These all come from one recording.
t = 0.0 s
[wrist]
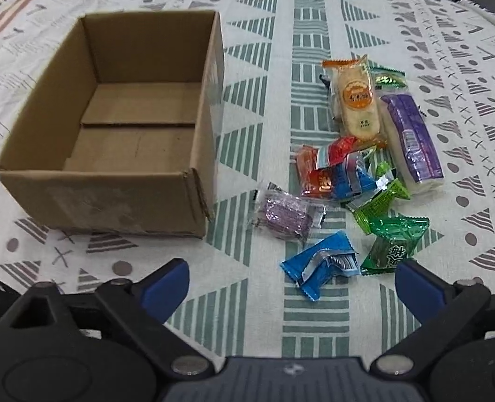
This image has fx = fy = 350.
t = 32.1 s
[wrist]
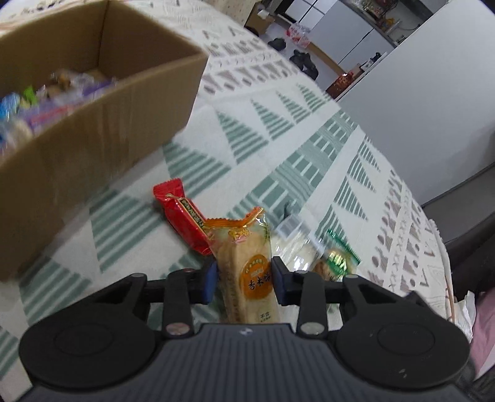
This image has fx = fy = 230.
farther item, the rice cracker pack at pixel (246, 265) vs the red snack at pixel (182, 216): red snack
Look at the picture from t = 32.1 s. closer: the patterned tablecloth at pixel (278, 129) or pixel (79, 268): pixel (79, 268)
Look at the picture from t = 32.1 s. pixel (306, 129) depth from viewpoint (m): 0.346
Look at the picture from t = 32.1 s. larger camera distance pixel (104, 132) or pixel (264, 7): pixel (264, 7)
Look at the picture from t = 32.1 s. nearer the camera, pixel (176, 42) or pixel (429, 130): pixel (176, 42)
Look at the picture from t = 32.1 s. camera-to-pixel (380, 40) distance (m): 1.573
